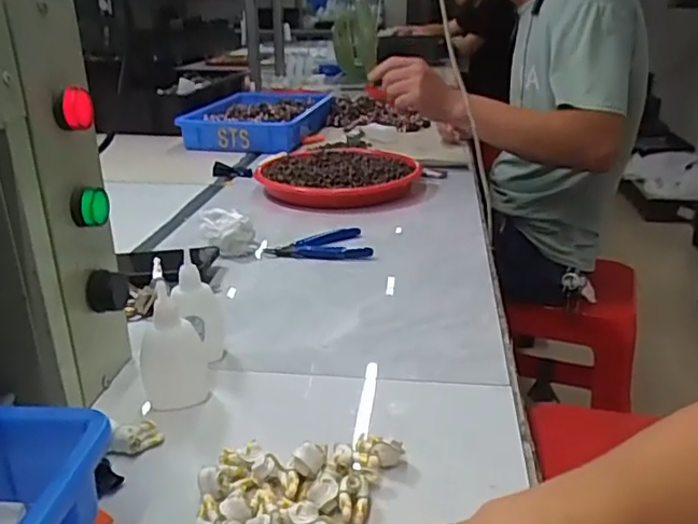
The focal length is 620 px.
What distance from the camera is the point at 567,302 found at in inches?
48.72

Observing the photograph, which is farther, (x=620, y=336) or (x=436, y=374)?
(x=620, y=336)

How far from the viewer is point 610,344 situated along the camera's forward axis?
1304 mm

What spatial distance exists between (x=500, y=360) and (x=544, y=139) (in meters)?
0.60

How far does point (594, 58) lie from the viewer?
3.436ft

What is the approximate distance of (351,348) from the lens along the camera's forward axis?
0.53m

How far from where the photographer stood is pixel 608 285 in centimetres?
133.1

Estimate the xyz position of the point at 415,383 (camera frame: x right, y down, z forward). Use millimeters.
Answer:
(52, 94, 486)

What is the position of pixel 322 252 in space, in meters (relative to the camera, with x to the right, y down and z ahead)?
(-0.031, -0.011, 0.723)

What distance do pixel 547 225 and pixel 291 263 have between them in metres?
0.69

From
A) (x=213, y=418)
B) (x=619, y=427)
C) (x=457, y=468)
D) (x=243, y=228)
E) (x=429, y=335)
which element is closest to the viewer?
(x=457, y=468)

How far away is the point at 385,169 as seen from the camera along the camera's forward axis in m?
0.96

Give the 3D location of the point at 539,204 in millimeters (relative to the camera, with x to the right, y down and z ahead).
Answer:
(366, -111, 1200)

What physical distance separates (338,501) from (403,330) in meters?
0.23

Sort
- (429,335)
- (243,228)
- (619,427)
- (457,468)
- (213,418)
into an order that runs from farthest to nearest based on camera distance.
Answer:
(619,427) > (243,228) > (429,335) > (213,418) > (457,468)

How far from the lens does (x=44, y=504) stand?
288mm

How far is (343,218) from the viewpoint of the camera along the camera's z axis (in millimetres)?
908

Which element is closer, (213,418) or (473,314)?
(213,418)

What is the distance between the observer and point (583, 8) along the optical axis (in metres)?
0.99

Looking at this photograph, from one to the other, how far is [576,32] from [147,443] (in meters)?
0.90

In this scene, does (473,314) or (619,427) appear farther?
(619,427)

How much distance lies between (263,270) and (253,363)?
20.7 cm

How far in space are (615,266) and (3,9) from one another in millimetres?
1340
